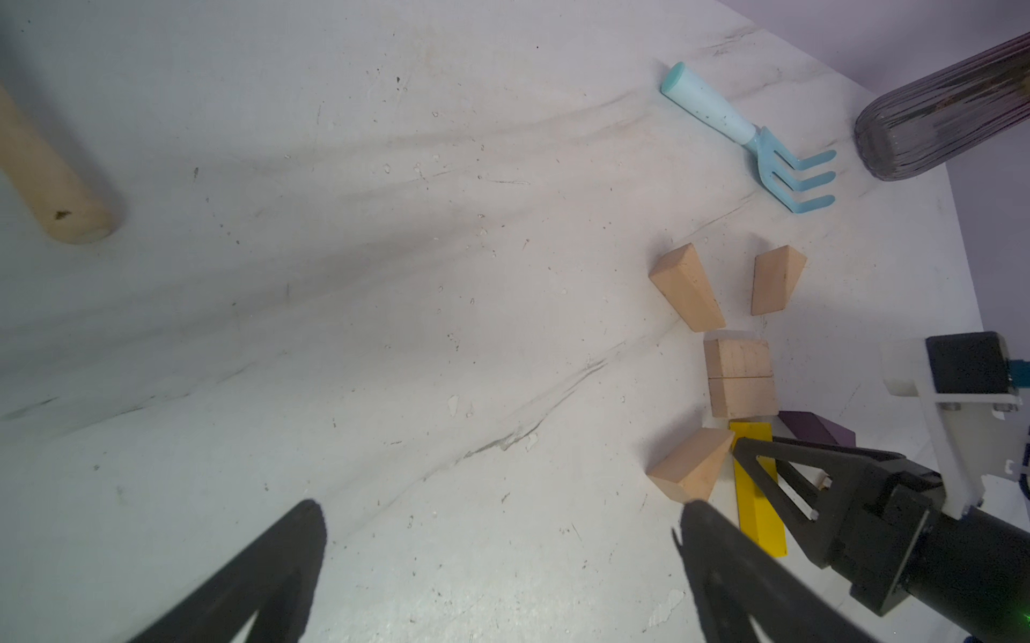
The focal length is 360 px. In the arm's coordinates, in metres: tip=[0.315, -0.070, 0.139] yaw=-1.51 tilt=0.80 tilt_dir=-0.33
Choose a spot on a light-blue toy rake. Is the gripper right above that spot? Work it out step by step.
Light-blue toy rake: pixel (684, 88)
Spot straight below the gripper: (427, 466)
Error right in the picture ≈ 0.206 m
Error up in the picture ≈ 0.292 m
Picture right, in the arm's axes = (cos(yaw), sin(yaw)) = (cos(-1.51), sin(-1.51)) = (0.061, -0.998)
Picture up, in the arm's axes = (-sin(yaw), cos(yaw)) = (0.998, 0.061)
Move = error right × picture right + error up × picture up = 0.206 × (0.061, -0.998) + 0.292 × (0.998, 0.061) = (0.304, -0.188) m
Goal = tip + move = (0.315, -0.070) + (0.304, -0.188) = (0.619, -0.258) m
Length of the move = √(0.304² + (-0.188)²) = 0.357 m
Lined up (within 0.02 m)? 0.357 ≥ 0.02, so no
